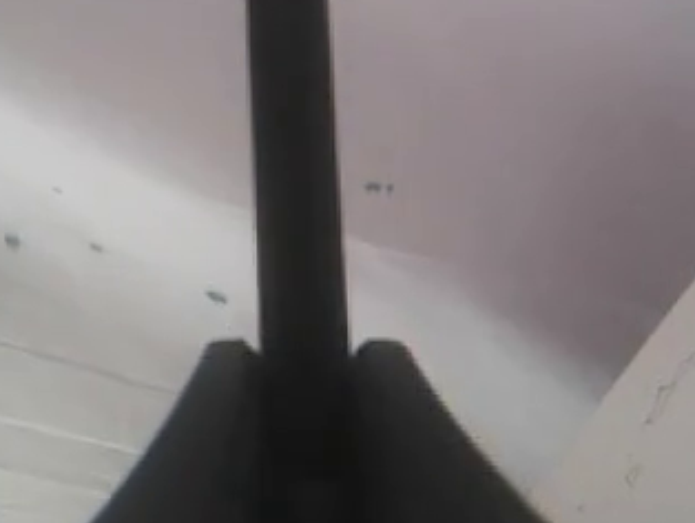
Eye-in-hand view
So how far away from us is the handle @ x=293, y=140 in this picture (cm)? 11.4 cm.
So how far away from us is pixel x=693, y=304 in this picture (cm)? 39.2 cm.
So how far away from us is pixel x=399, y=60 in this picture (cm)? 42.5 cm.
